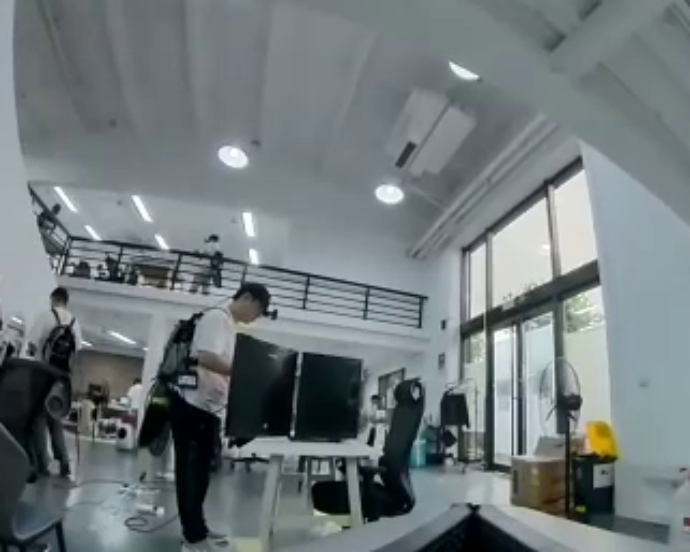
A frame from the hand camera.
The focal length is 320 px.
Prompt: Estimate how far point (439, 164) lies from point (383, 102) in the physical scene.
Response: I'd say 132 centimetres.

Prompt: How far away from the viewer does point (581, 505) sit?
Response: It's roughly 180 centimetres from the lens.

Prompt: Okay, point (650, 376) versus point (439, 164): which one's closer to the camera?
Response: Pretty sure it's point (650, 376).

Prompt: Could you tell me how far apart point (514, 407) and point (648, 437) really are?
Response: It's about 221 centimetres.

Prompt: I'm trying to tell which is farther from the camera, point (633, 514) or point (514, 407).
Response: That's point (514, 407).

